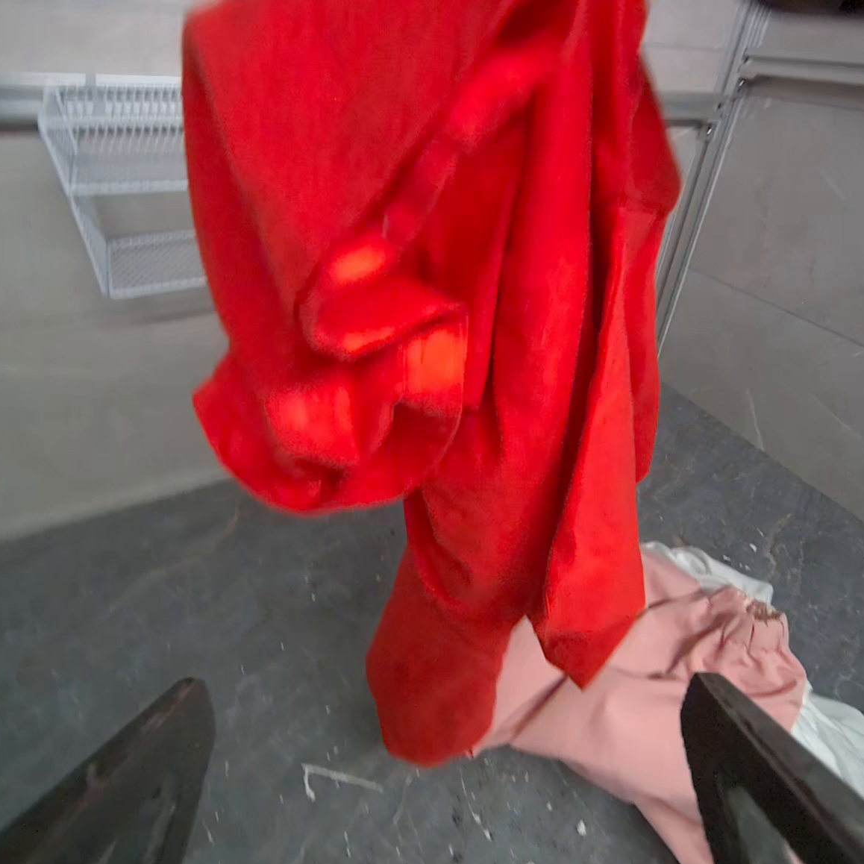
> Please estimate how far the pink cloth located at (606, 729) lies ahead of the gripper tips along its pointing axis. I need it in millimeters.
177 mm
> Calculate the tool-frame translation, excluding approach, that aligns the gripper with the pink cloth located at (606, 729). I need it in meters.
right by 0.121 m; down by 0.272 m
